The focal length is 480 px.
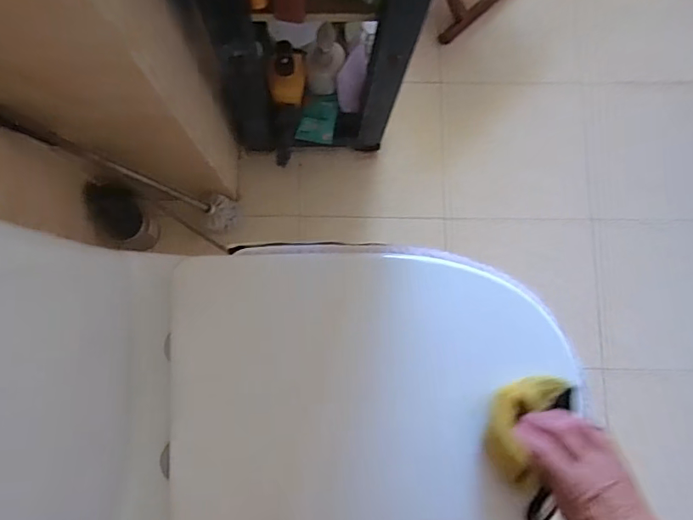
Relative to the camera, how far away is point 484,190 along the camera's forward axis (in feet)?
3.32

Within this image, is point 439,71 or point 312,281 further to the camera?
point 439,71

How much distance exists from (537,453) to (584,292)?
1.990 feet

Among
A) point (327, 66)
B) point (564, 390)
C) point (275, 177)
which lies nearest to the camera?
point (564, 390)

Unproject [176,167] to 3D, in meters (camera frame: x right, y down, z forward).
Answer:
(-0.289, -0.156, 0.797)

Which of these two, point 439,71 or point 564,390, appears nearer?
point 564,390

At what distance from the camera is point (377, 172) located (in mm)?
1017

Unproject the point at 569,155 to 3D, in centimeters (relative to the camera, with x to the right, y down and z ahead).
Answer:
(45.1, -21.2, 102.2)

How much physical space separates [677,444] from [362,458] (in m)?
0.74

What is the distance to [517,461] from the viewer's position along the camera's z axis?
47.4 centimetres

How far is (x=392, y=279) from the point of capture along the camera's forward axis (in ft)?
1.83

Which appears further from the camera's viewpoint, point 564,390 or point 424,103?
point 424,103

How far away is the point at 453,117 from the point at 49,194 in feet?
2.55

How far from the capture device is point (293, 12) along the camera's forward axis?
60.2 cm

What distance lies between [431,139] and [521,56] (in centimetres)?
26.4

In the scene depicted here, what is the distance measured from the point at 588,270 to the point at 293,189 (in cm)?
60.4

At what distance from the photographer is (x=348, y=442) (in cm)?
54.2

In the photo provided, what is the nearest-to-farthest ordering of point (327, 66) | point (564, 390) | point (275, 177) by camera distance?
point (564, 390)
point (327, 66)
point (275, 177)

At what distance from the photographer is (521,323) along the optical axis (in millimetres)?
544

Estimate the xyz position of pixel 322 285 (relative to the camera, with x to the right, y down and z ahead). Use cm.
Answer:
(-2.9, 2.9, 56.1)

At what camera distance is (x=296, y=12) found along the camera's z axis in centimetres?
60.2

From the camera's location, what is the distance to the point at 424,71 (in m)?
1.04

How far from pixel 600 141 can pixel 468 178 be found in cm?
27.1
